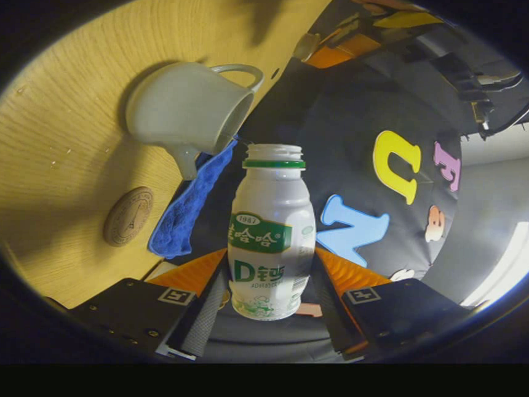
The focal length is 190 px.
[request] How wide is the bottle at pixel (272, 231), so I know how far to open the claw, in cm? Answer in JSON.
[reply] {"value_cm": 5.5}
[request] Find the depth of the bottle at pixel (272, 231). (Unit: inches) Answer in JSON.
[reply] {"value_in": 4.0}
